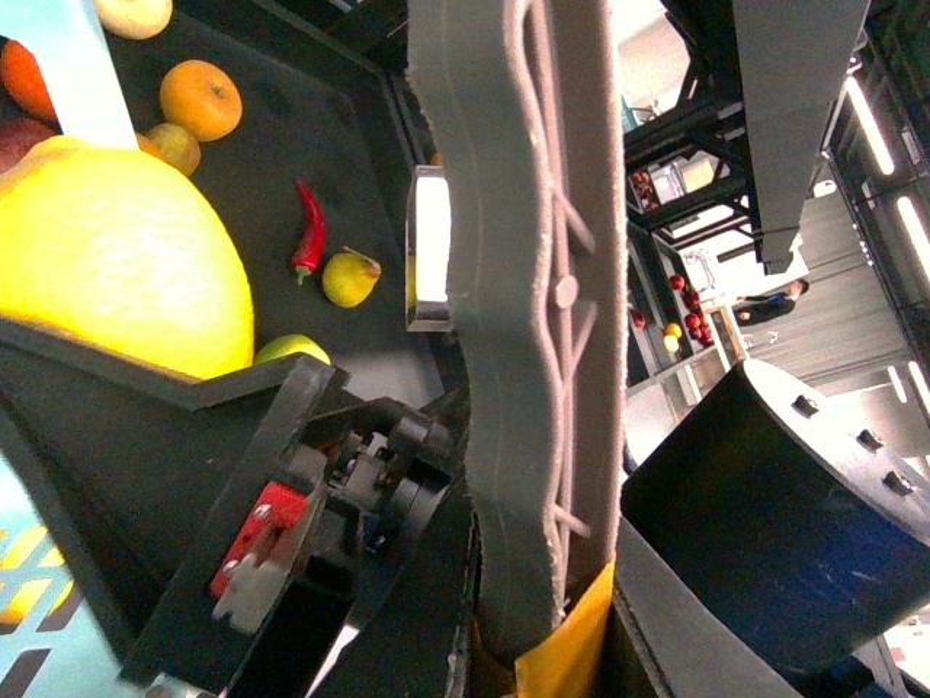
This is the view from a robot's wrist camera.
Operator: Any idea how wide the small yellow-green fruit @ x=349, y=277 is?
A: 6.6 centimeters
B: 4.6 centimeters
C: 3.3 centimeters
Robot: A: 6.6 centimeters
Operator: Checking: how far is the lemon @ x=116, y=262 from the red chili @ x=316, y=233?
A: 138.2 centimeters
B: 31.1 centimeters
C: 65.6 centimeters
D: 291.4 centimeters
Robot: C: 65.6 centimeters
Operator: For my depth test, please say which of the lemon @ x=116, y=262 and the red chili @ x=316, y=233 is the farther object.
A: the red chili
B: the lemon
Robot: A: the red chili
